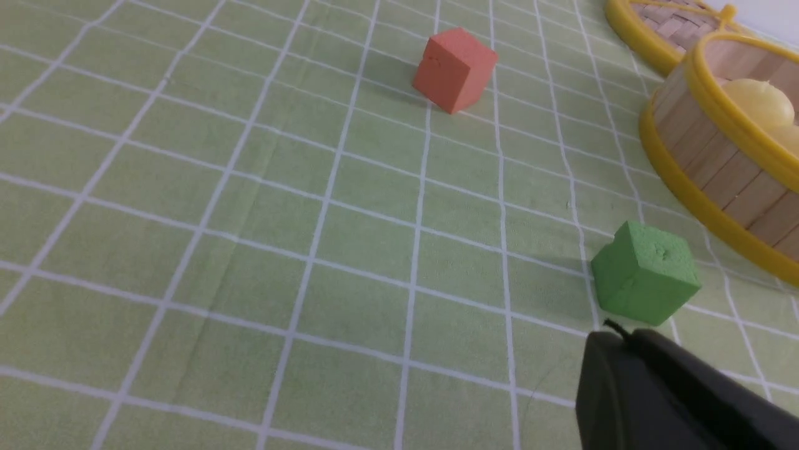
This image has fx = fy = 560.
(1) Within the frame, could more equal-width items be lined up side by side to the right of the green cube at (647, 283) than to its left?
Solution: no
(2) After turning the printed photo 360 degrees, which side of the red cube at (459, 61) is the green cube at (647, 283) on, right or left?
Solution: right
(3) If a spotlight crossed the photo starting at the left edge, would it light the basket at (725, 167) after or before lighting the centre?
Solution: after
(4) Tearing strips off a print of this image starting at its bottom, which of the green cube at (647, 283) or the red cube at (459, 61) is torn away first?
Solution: the green cube
